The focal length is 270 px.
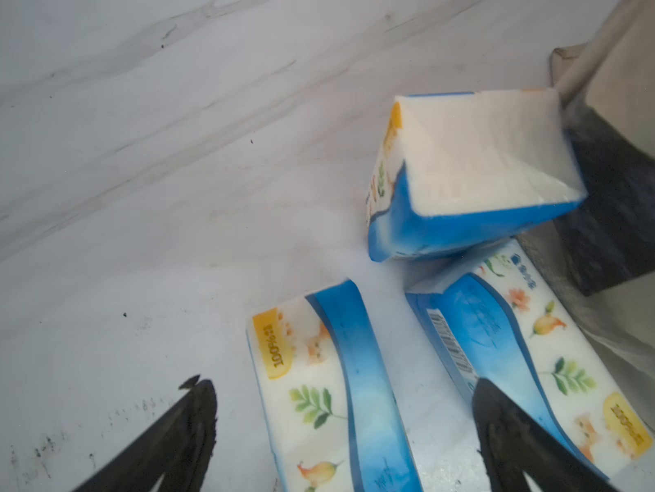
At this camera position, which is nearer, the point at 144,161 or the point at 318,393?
the point at 318,393

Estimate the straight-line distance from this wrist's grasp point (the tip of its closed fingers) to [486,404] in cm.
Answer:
4.5

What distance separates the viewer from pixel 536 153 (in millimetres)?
131

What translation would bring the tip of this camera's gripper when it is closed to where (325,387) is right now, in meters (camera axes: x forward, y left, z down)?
(0.056, 0.007, 0.023)

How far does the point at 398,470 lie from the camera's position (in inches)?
5.64

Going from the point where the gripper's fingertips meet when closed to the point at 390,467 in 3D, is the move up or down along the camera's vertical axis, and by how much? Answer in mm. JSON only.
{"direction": "down", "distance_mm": 59}

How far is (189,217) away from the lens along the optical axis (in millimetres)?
262

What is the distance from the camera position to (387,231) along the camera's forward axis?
0.18m

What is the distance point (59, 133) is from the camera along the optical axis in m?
0.28

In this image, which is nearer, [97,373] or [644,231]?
[644,231]

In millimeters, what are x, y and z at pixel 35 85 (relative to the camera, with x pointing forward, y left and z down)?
(285, 283, -147)

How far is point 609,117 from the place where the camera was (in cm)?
12.4

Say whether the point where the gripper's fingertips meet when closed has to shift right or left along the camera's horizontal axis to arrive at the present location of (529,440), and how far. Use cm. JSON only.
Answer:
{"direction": "right", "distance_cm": 4.3}

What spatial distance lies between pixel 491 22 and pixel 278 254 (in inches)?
13.45

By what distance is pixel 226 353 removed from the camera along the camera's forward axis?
242 millimetres

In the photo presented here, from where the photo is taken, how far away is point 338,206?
26.2 centimetres

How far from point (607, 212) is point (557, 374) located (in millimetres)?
92

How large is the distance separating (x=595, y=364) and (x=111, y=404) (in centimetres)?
34.5

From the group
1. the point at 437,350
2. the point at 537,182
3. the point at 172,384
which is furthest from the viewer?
the point at 172,384

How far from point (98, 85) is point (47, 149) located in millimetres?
74

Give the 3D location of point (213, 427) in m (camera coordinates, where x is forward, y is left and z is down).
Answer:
(0.100, 0.039, 0.059)

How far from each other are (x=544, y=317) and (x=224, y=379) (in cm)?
23.8

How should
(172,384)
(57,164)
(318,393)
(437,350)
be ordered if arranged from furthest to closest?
(57,164) → (172,384) → (437,350) → (318,393)

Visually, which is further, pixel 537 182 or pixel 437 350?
pixel 437 350

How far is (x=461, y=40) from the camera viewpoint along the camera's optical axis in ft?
0.96

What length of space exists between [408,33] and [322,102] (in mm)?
127

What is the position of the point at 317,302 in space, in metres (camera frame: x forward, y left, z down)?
(0.158, 0.005, 0.030)
